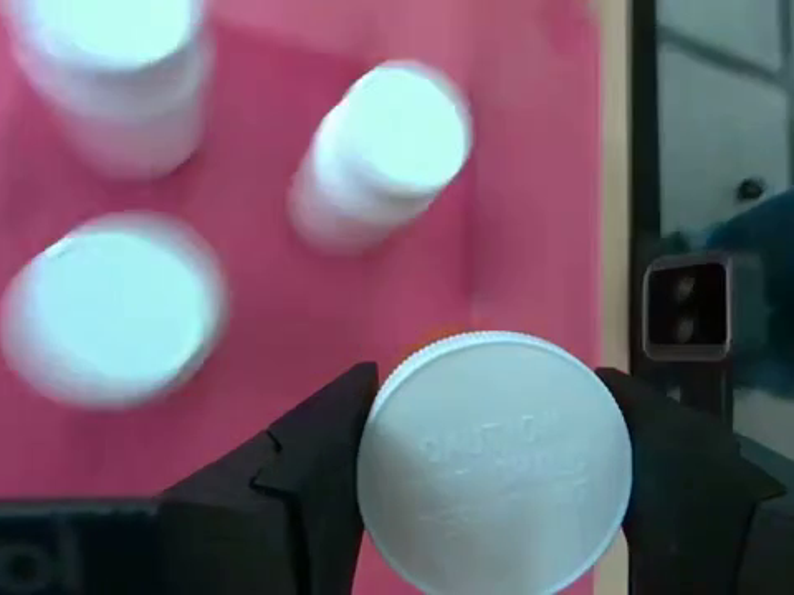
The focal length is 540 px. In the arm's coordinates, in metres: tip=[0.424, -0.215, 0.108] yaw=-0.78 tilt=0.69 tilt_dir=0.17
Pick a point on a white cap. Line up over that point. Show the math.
White cap: at (495, 456)
Where the gripper would land: (495, 395)
Error right in the picture ~ -0.012 m
Error up in the picture ~ -0.011 m
Picture right, in the arm's axes = (cos(yaw), sin(yaw)) = (cos(-0.78), sin(-0.78)) = (0.711, -0.703)
Picture up, in the arm's axes = (-sin(yaw), cos(yaw)) = (0.703, 0.711)
Move = error right * picture right + error up * picture up = -0.012 * (0.711, -0.703) + (-0.011) * (0.703, 0.711) = (-0.016, 0.001) m
New position = tip + move = (0.424, -0.215) + (-0.016, 0.001) = (0.408, -0.214) m
Distance to move = sqrt((-0.016)**2 + 0.001**2) = 0.016 m
Lined up to begin with (within 0.02 m)? 0.016 < 0.02, so yes
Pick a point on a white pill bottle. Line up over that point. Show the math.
White pill bottle: at (387, 154)
Where the gripper would land: (495, 395)
Error right in the picture ~ -0.015 m
Error up in the picture ~ 0.062 m
Picture right, in the arm's axes = (cos(yaw), sin(yaw)) = (cos(-0.78), sin(-0.78)) = (0.711, -0.703)
Picture up, in the arm's axes = (-sin(yaw), cos(yaw)) = (0.703, 0.711)
Move = error right * picture right + error up * picture up = -0.015 * (0.711, -0.703) + 0.062 * (0.703, 0.711) = (0.033, 0.055) m
New position = tip + move = (0.424, -0.215) + (0.033, 0.055) = (0.457, -0.160) m
Distance to move = sqrt(0.033**2 + 0.055**2) = 0.064 m
Lined up to begin with (within 0.02 m)? 0.064 >= 0.02, so no
